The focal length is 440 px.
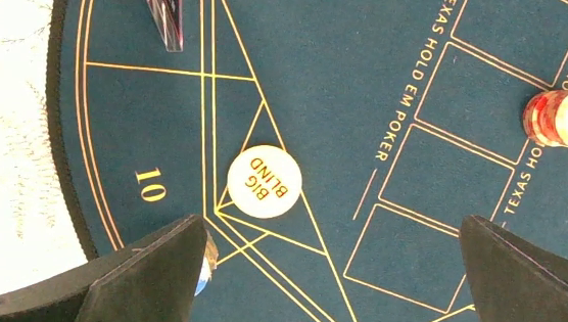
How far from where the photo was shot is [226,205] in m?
0.314

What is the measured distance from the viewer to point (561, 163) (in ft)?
1.014

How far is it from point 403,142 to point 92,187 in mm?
215

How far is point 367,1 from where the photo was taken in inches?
11.65

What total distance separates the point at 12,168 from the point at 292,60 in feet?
0.657

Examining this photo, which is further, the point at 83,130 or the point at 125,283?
the point at 83,130

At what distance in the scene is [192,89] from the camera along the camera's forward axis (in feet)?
0.999

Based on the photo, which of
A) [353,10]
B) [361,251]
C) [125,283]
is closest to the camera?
[125,283]

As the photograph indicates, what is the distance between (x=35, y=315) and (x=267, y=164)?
23.6 cm

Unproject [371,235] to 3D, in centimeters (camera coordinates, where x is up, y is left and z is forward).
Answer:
(-5.5, -6.5, 31.7)

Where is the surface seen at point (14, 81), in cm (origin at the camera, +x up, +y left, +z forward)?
(5.2, 17.3, 30.9)

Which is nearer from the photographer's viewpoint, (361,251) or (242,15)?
(242,15)

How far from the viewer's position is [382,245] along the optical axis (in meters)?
0.318

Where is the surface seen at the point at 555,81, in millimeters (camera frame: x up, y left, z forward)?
(59, -201, 301)

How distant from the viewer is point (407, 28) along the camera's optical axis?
29.8cm

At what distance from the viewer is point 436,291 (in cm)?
32.2

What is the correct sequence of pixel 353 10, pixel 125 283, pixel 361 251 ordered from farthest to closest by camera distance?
pixel 361 251 > pixel 353 10 > pixel 125 283

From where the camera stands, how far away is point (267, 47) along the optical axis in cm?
30.0

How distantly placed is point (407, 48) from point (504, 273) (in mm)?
225

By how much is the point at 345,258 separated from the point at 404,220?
0.051m

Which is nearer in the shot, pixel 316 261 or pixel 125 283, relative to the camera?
pixel 125 283

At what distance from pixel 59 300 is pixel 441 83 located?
280mm

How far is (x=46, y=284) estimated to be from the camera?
0.091 m
